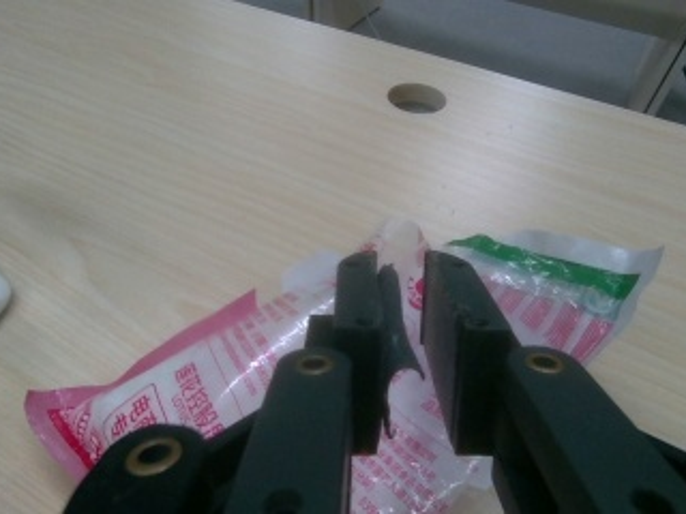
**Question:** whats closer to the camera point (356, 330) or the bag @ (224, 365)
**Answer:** point (356, 330)

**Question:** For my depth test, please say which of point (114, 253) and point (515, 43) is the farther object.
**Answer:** point (515, 43)

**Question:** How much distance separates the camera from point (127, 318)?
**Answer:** about 242 mm

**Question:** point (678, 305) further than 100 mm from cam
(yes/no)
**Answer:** yes

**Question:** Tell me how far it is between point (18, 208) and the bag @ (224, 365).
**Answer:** about 212 mm

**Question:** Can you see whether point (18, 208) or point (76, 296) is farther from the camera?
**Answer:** point (18, 208)

